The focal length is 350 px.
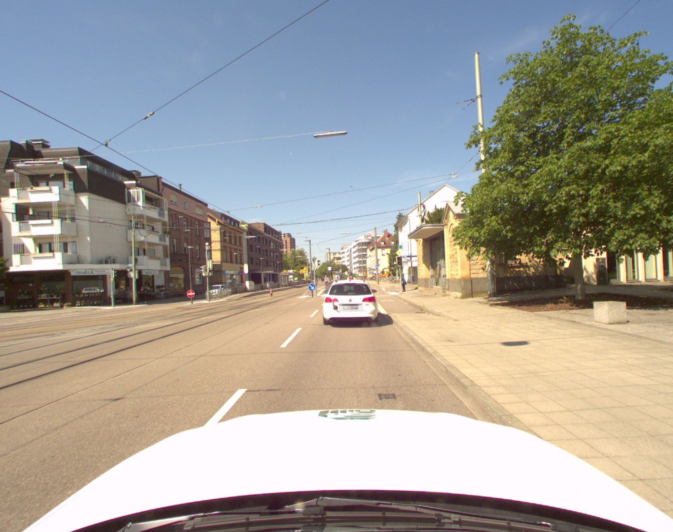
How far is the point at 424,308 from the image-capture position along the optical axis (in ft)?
50.8

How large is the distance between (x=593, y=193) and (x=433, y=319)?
6.47m

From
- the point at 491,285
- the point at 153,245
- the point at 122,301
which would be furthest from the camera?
the point at 153,245

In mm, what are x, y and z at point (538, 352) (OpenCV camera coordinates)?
(3456, 1470, 5894)

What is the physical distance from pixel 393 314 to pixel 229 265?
58679 mm

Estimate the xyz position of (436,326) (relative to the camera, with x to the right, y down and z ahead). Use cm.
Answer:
(282, 168, 976)

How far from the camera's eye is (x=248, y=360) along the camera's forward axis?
668 centimetres

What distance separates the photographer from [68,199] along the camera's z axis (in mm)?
31136

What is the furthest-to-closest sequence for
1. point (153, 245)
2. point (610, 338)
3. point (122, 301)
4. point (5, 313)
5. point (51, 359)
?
point (153, 245) > point (122, 301) > point (5, 313) > point (51, 359) > point (610, 338)

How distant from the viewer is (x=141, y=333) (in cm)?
1175

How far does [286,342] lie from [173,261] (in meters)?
41.9

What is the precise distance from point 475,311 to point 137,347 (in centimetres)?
1086

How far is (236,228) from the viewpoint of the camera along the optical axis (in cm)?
7030

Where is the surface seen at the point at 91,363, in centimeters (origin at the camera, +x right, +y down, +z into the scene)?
(-508, 202, 732)

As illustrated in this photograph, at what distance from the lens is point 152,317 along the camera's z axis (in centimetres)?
1793

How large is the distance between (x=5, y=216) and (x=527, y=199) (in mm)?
41275

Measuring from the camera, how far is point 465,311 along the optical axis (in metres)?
12.7

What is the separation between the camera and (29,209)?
31894mm

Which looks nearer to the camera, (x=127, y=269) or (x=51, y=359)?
(x=51, y=359)

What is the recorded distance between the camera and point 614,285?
58.9 ft

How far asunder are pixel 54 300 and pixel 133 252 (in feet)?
25.0

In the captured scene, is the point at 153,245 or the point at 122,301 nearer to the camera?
the point at 122,301

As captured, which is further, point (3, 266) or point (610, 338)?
point (3, 266)
